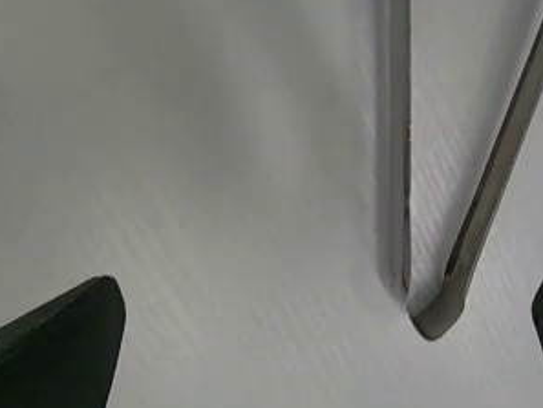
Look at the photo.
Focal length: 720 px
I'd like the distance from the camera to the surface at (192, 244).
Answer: Approx. 26.4 centimetres
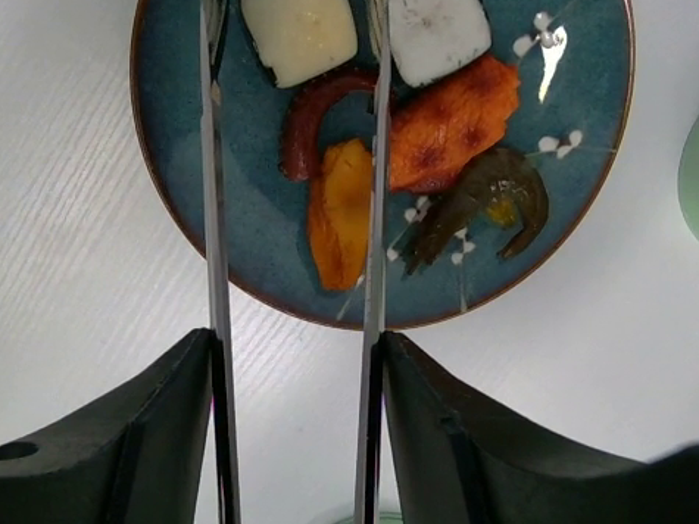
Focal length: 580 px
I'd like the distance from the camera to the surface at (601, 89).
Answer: Approx. 26.3 centimetres
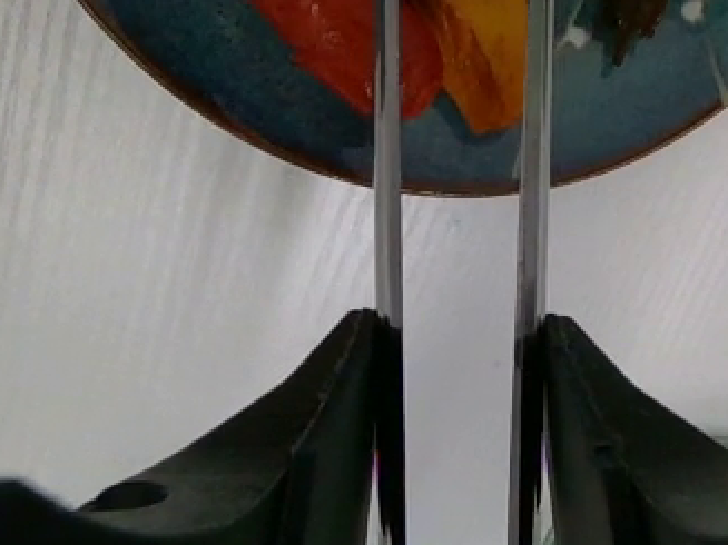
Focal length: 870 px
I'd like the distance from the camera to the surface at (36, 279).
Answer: Approx. 25.0 centimetres
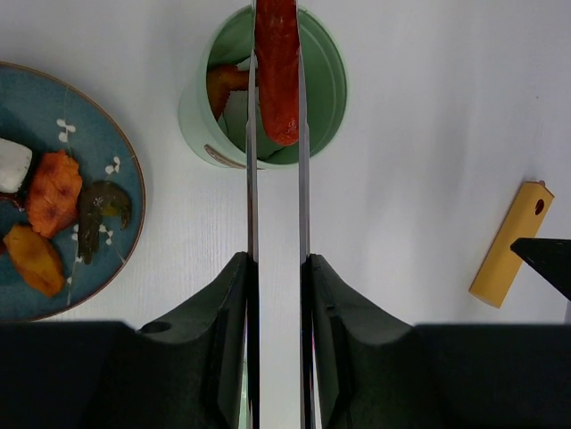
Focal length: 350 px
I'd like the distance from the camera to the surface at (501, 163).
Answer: Approx. 53.0 centimetres
